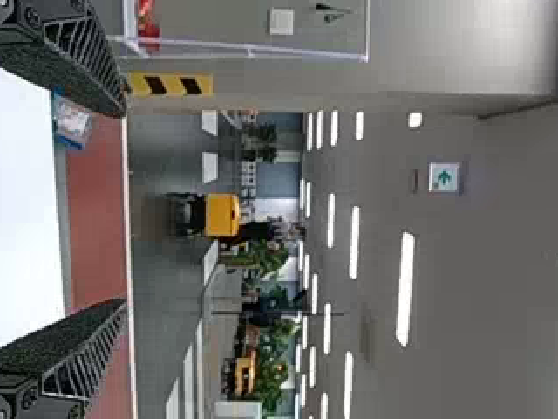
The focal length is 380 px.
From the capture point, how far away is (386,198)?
16.666ft

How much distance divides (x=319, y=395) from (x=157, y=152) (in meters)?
8.577

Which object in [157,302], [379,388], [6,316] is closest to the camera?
[6,316]

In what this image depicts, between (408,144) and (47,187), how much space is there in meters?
4.262

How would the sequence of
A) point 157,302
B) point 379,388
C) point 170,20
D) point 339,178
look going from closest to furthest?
1. point 170,20
2. point 157,302
3. point 379,388
4. point 339,178

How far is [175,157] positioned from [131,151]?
156.2 centimetres

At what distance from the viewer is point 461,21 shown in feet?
6.512

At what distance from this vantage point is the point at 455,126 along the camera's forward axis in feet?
10.549

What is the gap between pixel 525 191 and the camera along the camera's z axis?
2348 millimetres

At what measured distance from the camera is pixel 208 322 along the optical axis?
6955 mm

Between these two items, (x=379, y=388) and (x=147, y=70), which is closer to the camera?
(x=147, y=70)

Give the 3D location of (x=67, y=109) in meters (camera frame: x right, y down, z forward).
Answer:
(-1.054, -0.499, 1.848)

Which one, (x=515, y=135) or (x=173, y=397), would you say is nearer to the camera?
(x=515, y=135)

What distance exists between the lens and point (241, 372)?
8.944 m

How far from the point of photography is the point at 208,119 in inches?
286.86

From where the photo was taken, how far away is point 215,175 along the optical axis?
27.146 ft

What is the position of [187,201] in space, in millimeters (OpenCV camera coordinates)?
(-1181, -100, 4854)

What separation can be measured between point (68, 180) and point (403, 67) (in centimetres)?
194.2

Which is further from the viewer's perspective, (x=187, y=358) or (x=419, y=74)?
(x=187, y=358)

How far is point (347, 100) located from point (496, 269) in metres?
1.576

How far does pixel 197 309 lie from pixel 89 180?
4.427 m

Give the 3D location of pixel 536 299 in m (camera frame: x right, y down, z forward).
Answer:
(1.529, 0.535, 2.248)

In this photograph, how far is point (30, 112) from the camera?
1.467 feet
